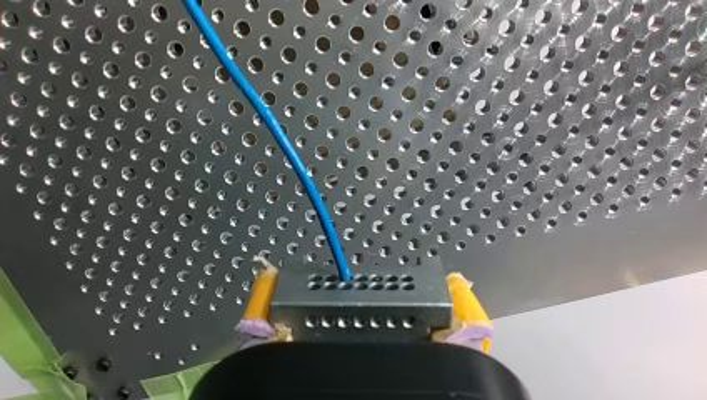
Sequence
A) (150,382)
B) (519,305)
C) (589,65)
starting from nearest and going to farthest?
(589,65) < (519,305) < (150,382)

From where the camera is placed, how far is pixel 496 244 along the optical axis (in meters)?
0.34

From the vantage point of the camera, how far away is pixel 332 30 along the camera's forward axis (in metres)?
0.28

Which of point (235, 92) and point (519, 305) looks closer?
point (235, 92)

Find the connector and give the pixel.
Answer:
[359,292]

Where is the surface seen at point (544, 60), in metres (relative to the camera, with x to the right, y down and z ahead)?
(0.107, -0.087, 0.287)

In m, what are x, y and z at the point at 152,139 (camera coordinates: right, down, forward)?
(-0.124, -0.046, 0.307)

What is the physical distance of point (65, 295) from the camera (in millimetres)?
358

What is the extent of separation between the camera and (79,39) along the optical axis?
281 millimetres

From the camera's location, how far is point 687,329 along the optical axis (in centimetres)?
37.4

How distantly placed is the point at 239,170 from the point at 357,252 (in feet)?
0.31

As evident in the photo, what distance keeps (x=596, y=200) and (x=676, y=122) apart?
0.210 ft

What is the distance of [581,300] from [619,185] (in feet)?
0.30

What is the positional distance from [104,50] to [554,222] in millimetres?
294

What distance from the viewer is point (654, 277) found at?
0.35 meters

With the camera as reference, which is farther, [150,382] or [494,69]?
[150,382]

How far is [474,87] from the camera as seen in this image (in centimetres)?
29.3

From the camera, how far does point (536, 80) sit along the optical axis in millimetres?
292
